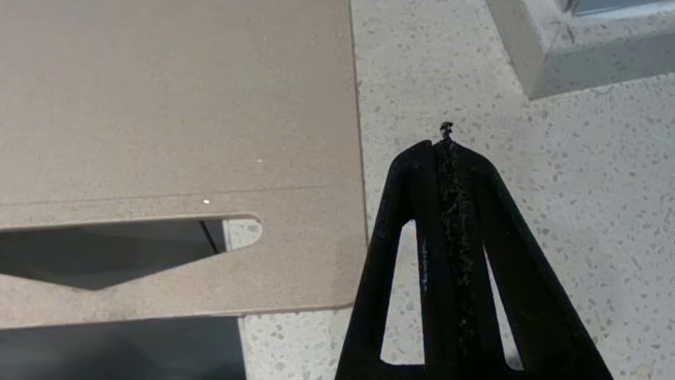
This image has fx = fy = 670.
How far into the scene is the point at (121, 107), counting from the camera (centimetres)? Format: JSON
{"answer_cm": 36.8}
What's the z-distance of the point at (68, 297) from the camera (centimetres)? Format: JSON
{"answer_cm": 30.9}
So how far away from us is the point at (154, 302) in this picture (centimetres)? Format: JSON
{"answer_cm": 30.9}
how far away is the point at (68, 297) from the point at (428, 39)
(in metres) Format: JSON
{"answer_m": 0.232}
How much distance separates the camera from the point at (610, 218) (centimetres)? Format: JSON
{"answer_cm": 32.4}
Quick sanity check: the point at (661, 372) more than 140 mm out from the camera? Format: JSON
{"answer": true}
